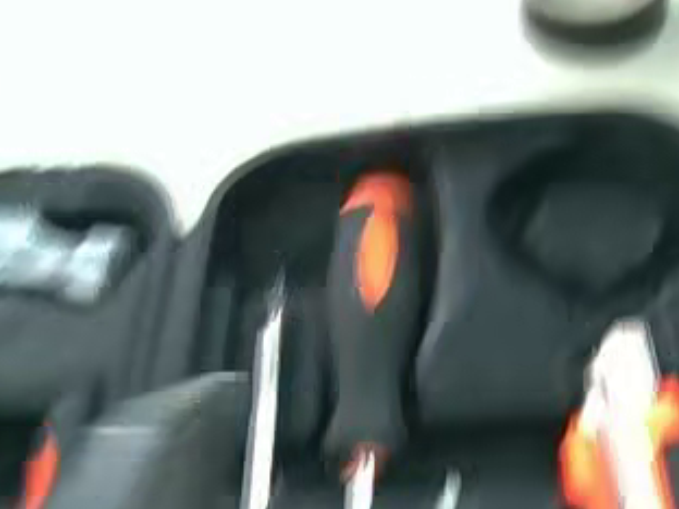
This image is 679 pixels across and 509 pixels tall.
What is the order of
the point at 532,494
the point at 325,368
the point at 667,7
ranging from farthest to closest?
the point at 667,7 → the point at 325,368 → the point at 532,494

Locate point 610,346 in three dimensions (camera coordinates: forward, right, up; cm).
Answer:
(19.1, 6.2, -2.1)

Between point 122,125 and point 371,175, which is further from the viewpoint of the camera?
point 122,125

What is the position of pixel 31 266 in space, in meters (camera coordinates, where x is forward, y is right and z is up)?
(0.254, -0.088, -0.004)

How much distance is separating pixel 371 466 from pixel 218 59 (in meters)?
0.199

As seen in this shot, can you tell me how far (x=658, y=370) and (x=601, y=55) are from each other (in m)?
0.139

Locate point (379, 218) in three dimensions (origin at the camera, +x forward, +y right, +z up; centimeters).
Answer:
(23.1, 1.1, 0.9)

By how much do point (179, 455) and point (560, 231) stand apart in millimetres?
163

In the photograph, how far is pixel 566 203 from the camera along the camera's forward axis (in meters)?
0.228

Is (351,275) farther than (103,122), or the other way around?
(103,122)

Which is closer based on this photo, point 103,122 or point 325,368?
point 325,368

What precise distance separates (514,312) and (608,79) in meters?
0.114

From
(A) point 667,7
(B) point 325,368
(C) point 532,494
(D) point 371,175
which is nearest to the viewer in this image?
(C) point 532,494

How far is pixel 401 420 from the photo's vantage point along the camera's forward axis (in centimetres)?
19.4

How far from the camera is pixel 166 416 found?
83mm

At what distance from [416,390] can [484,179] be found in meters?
0.067

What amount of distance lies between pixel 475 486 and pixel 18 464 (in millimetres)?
115

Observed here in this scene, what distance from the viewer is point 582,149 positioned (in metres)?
0.233

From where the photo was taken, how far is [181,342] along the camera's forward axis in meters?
0.215

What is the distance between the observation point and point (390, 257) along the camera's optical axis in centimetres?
22.1

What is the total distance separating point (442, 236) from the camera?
222 millimetres

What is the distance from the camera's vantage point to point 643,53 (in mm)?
283

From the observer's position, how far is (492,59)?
299mm
